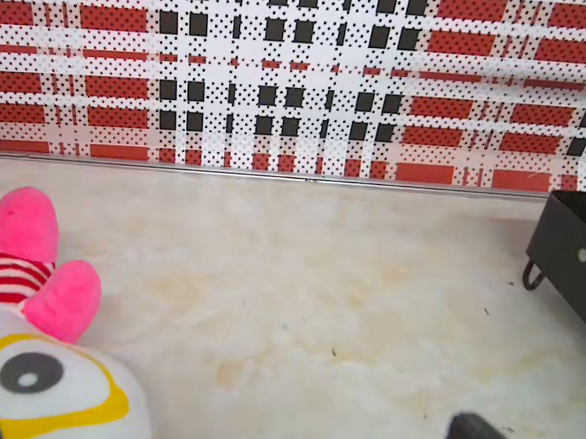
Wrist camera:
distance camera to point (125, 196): 42 cm
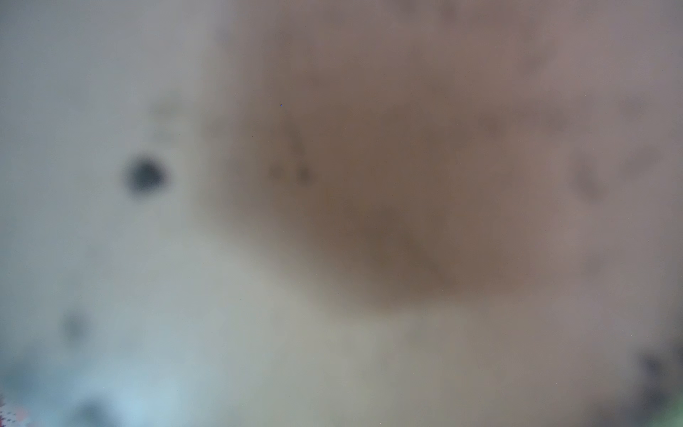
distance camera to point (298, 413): 7 cm
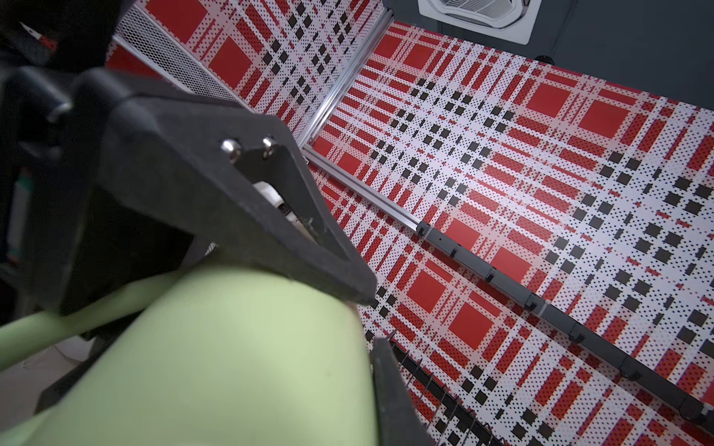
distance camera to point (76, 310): 8 cm
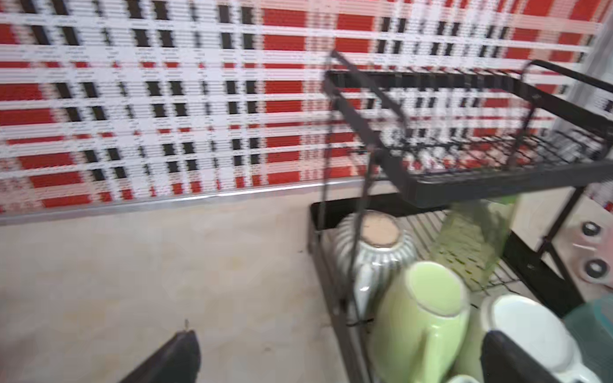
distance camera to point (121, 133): 50 cm
